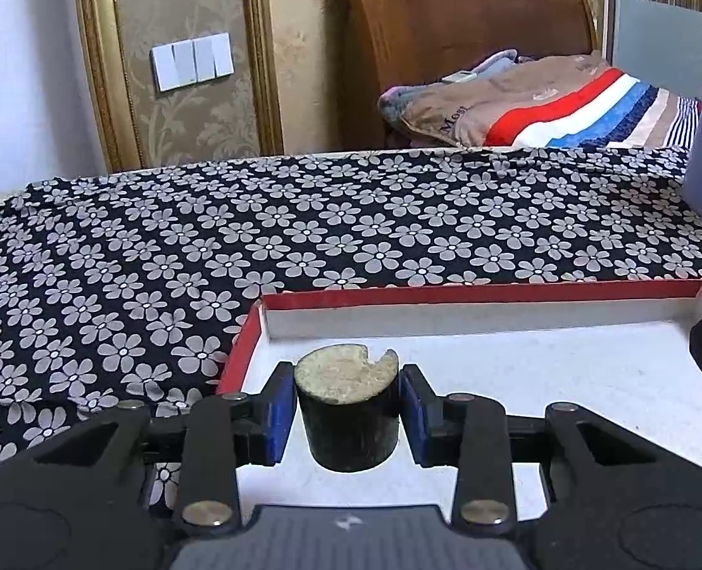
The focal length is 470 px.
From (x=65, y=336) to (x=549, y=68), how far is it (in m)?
1.578

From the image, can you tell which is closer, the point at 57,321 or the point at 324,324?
the point at 324,324

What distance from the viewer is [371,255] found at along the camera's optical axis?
0.383 meters

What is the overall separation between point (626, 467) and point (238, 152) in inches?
40.74

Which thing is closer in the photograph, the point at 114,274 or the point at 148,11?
the point at 114,274

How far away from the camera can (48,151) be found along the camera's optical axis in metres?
0.766

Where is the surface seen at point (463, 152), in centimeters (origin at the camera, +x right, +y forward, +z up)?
(13.6, 54.7, 15.9)

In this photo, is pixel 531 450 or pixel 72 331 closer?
pixel 531 450

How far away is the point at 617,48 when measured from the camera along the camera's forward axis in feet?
8.974

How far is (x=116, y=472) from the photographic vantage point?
67mm

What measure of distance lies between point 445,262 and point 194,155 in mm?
728

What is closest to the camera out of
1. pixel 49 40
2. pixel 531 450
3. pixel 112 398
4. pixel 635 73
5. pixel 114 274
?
pixel 531 450

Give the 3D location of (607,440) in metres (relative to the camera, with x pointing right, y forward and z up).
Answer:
(0.050, 0.079, -0.031)

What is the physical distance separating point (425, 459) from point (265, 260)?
11.92 inches

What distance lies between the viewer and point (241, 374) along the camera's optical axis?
24.4 cm

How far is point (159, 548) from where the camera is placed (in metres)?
0.052

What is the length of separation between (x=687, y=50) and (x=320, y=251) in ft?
11.308

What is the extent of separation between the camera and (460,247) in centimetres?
39.0

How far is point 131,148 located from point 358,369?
0.831 m

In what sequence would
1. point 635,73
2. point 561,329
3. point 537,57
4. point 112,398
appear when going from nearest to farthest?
point 112,398 < point 561,329 < point 537,57 < point 635,73

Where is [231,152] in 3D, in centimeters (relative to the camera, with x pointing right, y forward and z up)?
(-26.1, 98.9, 29.0)

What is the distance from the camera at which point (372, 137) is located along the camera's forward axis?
1157 mm

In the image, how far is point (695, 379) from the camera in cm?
24.5
